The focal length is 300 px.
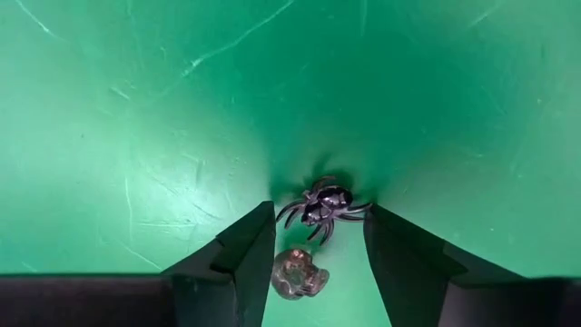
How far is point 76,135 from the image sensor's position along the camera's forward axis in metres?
0.113

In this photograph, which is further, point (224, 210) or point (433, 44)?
point (224, 210)

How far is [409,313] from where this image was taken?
0.072 metres

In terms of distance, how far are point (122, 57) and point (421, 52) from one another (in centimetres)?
8.8

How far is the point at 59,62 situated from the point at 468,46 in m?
0.124

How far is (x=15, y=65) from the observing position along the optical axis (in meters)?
0.101

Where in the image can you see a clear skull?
(298, 273)

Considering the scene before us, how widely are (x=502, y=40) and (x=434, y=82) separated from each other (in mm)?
17

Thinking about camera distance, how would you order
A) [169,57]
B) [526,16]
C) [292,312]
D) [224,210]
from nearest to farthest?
[526,16] → [169,57] → [224,210] → [292,312]

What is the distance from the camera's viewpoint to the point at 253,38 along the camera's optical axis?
80 millimetres

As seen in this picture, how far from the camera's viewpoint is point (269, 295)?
0.141 meters

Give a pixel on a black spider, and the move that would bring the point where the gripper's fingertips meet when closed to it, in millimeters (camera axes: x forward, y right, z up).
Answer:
(320, 204), offset (-10, -2, 5)

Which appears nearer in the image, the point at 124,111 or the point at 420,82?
the point at 420,82

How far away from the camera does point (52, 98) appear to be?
106mm

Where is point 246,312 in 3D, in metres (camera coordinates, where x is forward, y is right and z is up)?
(0.069, -0.011, -0.035)

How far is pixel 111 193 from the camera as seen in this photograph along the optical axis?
0.415ft

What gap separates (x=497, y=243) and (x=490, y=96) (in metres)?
0.053

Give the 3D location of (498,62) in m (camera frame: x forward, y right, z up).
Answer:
(0.071, 0.050, 0.025)

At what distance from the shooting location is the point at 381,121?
8.5cm
